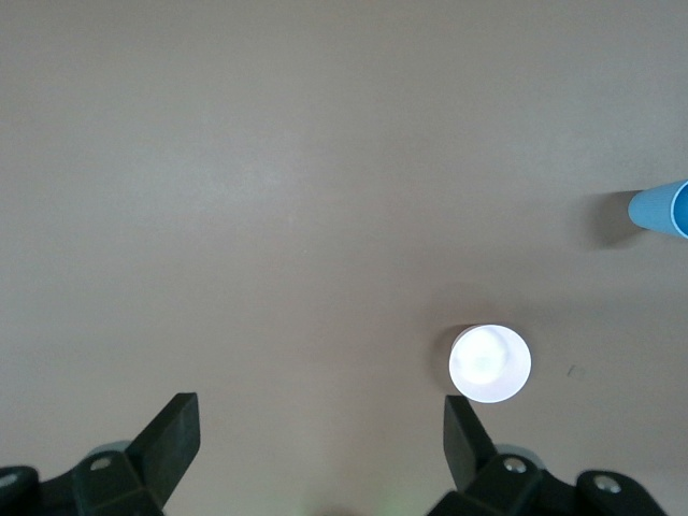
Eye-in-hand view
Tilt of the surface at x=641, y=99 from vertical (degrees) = 90
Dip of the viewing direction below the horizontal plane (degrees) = 82
